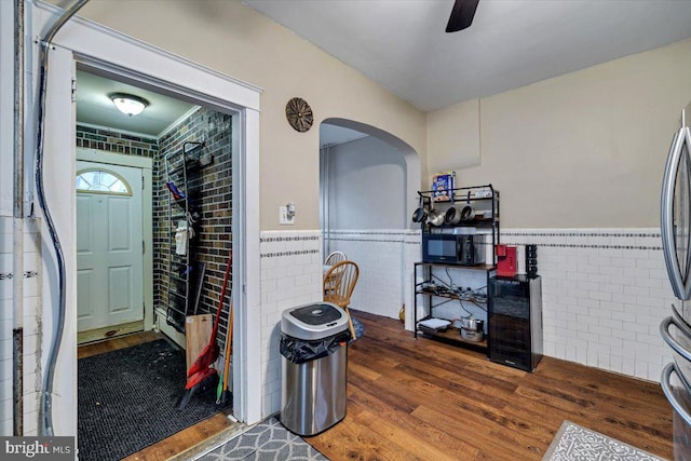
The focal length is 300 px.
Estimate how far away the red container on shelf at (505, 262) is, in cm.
286.7
